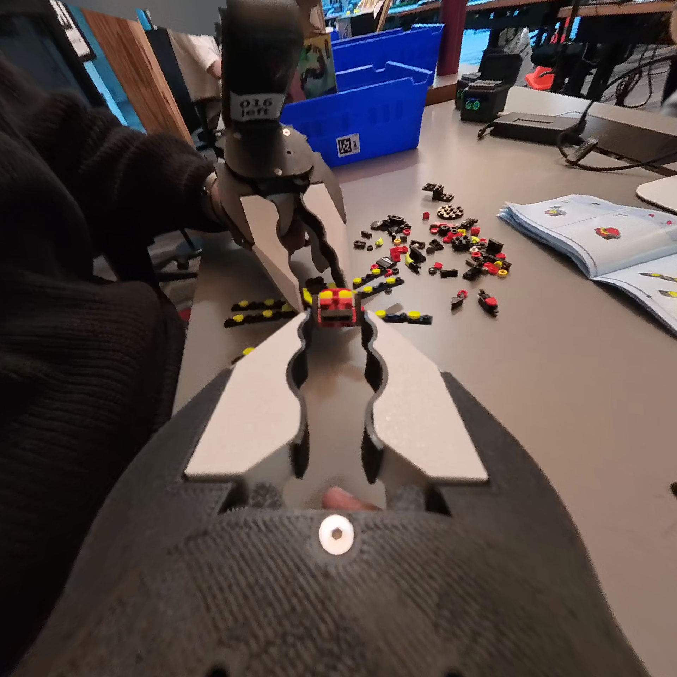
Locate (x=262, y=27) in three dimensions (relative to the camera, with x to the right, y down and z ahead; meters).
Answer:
(-0.041, -0.169, 0.154)

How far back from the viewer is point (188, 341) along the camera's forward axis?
0.272 metres

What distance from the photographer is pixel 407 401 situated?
82 millimetres

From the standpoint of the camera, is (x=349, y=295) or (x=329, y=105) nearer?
(x=349, y=295)

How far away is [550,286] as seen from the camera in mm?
255

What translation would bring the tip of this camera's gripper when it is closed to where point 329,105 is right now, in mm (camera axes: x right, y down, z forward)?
(-14, -349, 290)

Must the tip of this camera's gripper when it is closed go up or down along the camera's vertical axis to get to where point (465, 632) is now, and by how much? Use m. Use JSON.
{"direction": "down", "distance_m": 0.056}

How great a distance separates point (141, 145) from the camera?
1.038ft

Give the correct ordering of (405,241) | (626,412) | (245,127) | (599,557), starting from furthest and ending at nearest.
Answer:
(405,241), (245,127), (626,412), (599,557)

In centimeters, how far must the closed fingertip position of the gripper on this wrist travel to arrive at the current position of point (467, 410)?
8.9

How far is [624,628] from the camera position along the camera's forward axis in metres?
0.120

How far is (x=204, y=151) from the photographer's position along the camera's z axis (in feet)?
6.450

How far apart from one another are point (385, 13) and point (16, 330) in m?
1.262

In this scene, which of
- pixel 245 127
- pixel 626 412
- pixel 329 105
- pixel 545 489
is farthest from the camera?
pixel 329 105

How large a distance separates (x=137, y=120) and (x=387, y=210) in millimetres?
3389

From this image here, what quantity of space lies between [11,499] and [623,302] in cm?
42.4

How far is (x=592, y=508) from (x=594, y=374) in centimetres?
9.1

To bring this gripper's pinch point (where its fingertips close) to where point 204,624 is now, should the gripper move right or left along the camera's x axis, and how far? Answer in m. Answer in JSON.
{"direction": "left", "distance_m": 0.019}

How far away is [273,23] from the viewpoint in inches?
6.12

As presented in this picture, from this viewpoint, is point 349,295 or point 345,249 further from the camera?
point 345,249

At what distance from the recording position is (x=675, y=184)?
324 millimetres

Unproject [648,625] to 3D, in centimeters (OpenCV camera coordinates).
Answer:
(13.1, 12.1, 11.9)

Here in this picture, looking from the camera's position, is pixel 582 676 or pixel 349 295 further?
pixel 349 295

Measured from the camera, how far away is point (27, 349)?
17.5cm

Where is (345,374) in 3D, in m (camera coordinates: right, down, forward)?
(0.005, 0.028, 0.224)

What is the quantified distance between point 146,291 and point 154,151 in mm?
171

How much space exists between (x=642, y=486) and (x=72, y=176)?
539 mm
